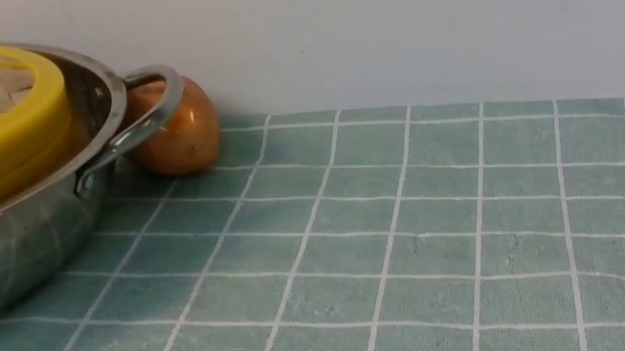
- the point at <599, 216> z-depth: 45.1 cm.
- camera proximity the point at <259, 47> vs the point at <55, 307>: The point at <55, 307>.
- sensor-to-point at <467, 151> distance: 53.5 cm.
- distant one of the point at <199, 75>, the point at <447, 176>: The point at <199, 75>.
